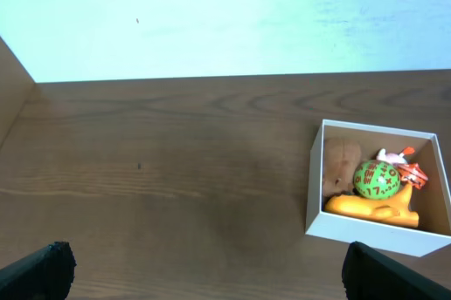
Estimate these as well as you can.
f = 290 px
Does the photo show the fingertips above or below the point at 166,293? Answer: In the photo, the fingertips are above the point at 166,293.
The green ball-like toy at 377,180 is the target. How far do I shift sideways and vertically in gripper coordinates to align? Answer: The gripper should go 27.3 centimetres right and 15.4 centimetres down.
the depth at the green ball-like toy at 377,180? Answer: About 44.1 centimetres.
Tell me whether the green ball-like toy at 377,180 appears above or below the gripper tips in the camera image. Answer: In the camera image, the green ball-like toy at 377,180 is above the gripper tips.
